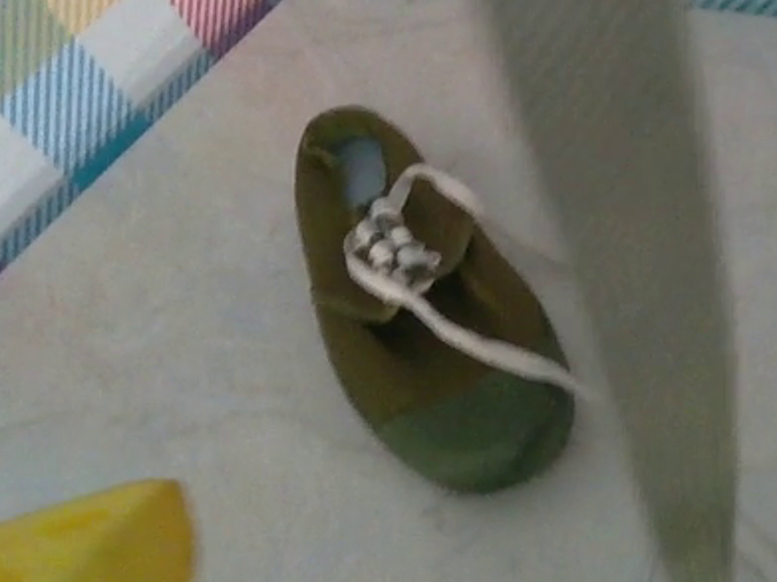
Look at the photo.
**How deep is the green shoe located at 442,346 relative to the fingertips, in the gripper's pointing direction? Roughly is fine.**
9 inches.

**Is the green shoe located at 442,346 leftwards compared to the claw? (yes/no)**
Yes.

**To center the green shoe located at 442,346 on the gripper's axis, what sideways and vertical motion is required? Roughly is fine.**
Left by 1 inch / down by 5 inches.

